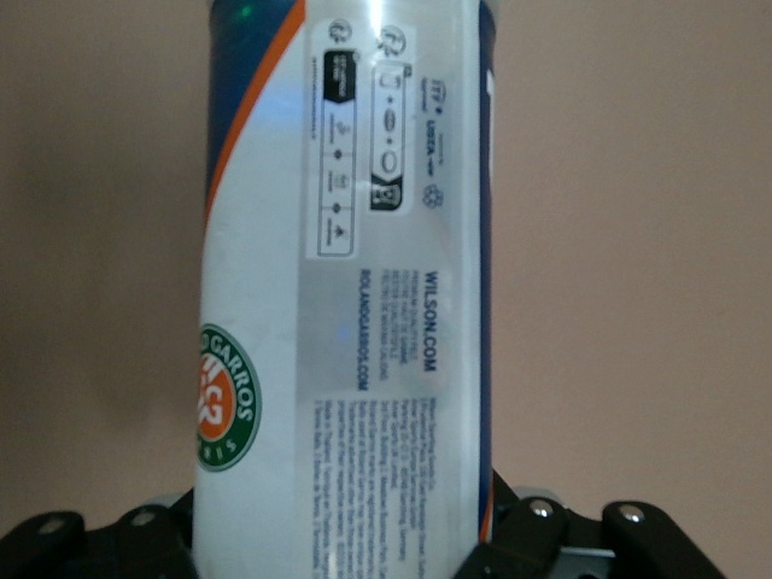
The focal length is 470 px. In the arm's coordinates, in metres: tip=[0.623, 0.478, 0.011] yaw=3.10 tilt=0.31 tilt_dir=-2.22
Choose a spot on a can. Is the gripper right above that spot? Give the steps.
Can: pixel (344, 389)
Going straight down, the gripper lands at: (358, 461)
Error right in the picture: about -0.013 m
Error up in the picture: about 0.030 m
Picture right, in the arm's axes = (cos(yaw), sin(yaw)) = (cos(3.10), sin(3.10)) = (-0.999, 0.042)
Picture up, in the arm's axes = (-sin(yaw), cos(yaw)) = (-0.042, -0.999)
Move = error right * picture right + error up * picture up = -0.013 * (-0.999, 0.042) + 0.030 * (-0.042, -0.999) = (0.012, -0.031) m
Goal = tip + move = (0.623, 0.478) + (0.012, -0.031) = (0.635, 0.447) m
Distance to move = sqrt(0.012^2 + (-0.031)^2) = 0.033 m
Lined up (within 0.02 m)? 0.033 >= 0.02, so no
